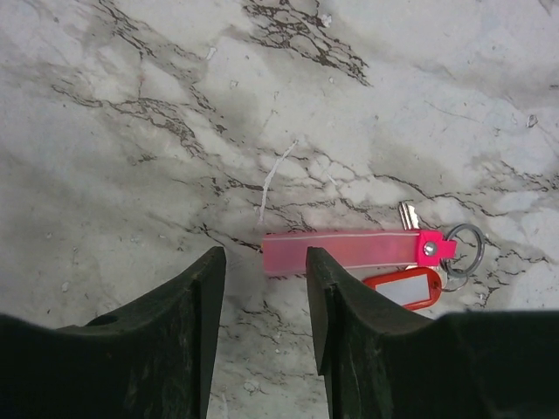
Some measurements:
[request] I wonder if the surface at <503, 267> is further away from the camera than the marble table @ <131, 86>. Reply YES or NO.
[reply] YES
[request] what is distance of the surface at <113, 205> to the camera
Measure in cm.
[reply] 15.4
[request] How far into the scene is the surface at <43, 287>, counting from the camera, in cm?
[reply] 15.0
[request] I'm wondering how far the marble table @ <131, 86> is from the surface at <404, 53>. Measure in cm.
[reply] 13.6
